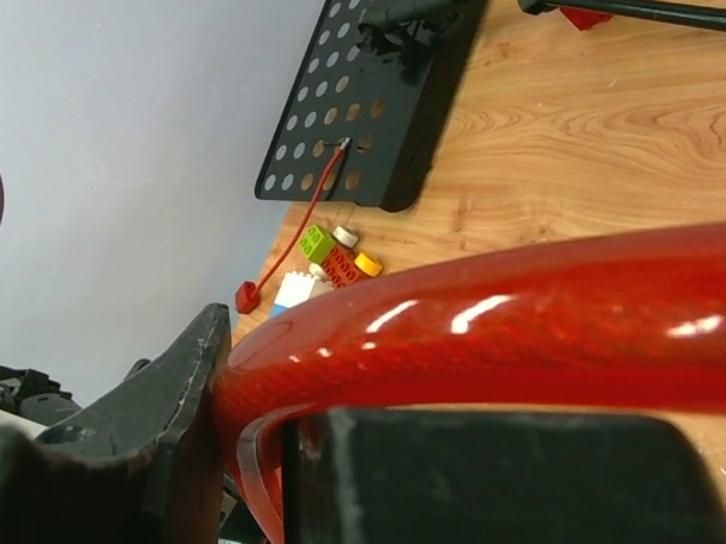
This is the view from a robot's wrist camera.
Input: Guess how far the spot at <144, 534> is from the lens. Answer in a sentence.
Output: The camera sees the spot at <144, 534> at a depth of 2.3 in.
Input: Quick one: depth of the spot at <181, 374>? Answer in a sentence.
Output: The camera depth at the spot at <181, 374> is 3.8 in.
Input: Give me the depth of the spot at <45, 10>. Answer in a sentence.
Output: The spot at <45, 10> is at a depth of 26.0 in.
